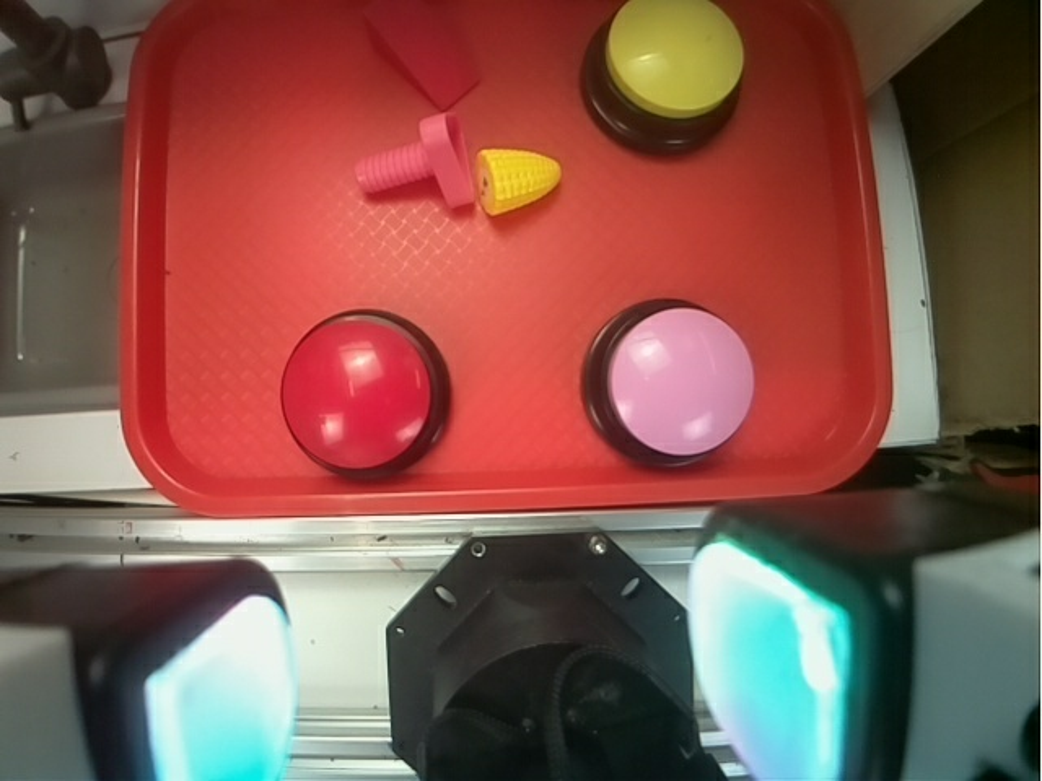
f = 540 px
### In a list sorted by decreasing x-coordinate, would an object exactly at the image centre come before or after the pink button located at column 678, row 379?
After

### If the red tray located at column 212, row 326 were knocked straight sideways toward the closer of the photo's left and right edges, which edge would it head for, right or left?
Left

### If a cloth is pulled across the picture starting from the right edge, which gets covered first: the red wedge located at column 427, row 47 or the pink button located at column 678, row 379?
The pink button

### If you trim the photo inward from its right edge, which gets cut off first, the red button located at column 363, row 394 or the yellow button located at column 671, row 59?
The yellow button

